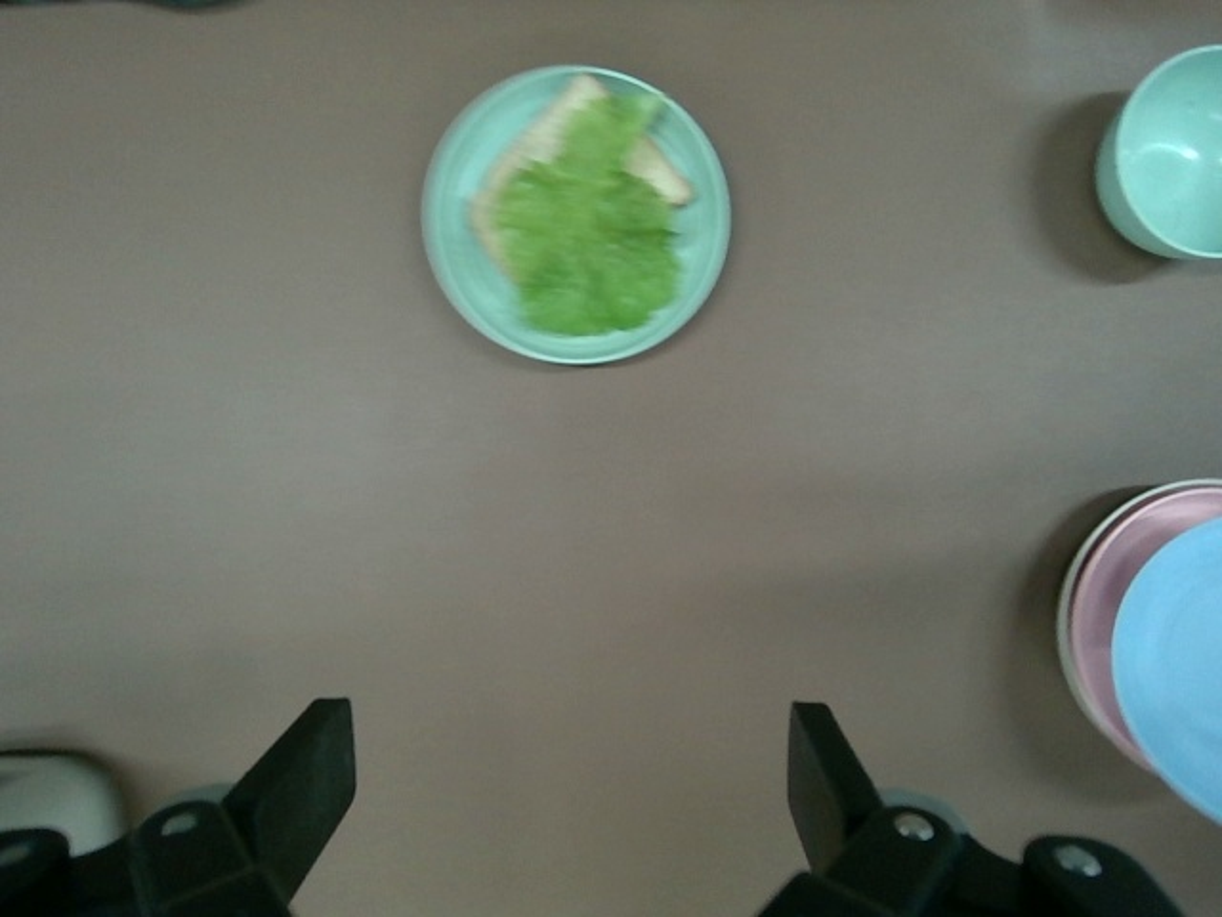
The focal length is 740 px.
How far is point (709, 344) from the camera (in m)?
0.520
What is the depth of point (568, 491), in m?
0.520
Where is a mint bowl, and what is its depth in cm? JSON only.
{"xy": [1169, 153], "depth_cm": 51.1}
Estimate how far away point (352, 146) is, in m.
0.512
